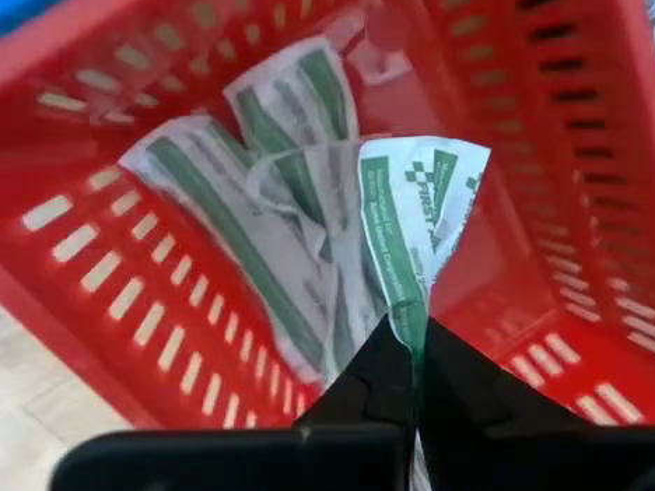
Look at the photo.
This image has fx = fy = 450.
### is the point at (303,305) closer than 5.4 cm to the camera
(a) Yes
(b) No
(b)

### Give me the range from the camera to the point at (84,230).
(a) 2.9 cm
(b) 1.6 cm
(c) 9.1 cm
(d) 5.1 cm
(c)

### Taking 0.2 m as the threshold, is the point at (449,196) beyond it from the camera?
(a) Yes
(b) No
(b)

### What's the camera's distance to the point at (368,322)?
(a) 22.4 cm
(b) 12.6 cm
(b)

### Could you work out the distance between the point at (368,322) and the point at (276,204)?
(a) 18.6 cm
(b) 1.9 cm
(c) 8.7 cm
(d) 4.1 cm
(d)

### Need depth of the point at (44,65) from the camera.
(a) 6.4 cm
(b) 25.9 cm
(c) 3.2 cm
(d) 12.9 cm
(a)

